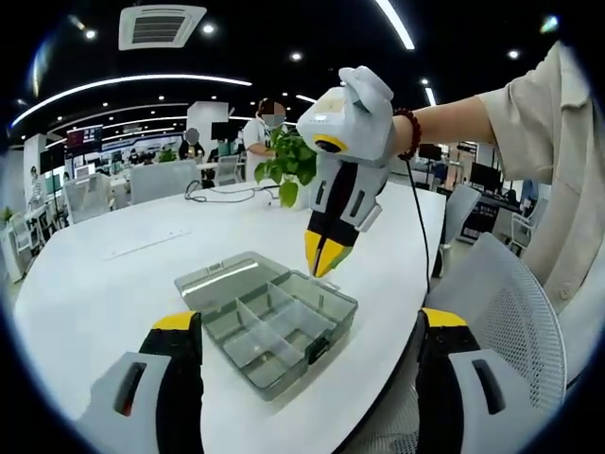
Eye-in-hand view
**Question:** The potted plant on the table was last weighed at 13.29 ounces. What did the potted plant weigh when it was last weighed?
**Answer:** It weighed 13.29 ounces.

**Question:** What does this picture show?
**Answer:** A person's hand holds a white gripper device with yellow-tipped fingers above an open, compartmented plastic box on a white table in an office.

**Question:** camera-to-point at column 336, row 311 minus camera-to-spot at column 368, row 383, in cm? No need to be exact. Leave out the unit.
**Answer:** 9

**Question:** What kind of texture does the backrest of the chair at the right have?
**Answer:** It has a mesh texture with many small holes.

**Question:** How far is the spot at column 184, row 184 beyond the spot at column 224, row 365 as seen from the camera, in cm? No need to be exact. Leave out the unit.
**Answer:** 85

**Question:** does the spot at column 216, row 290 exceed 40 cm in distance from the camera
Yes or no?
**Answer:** no

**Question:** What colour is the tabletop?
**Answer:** The tabletop is white.

